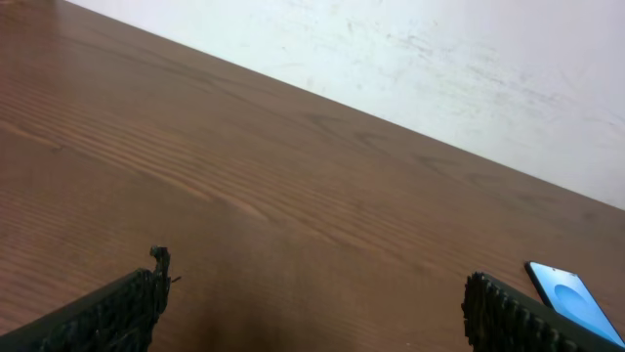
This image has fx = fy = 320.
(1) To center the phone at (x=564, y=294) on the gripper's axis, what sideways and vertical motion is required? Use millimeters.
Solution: right 288, then down 209
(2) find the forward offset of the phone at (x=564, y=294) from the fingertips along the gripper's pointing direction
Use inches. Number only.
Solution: 7.6
